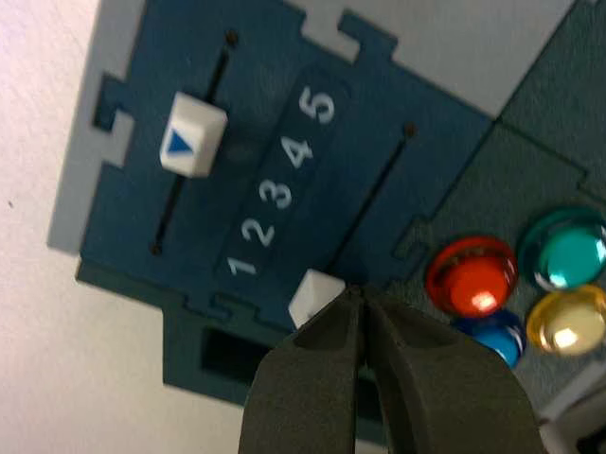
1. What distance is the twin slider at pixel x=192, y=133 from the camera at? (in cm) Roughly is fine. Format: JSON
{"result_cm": 11}
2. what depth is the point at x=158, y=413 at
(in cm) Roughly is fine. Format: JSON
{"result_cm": 31}
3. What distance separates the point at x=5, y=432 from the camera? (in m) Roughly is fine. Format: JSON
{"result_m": 0.32}
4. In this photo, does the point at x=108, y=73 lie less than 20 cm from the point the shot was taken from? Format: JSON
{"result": true}
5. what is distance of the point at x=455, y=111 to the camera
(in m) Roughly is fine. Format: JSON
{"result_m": 0.12}
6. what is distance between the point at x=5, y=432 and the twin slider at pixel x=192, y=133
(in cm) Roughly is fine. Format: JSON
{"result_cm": 33}
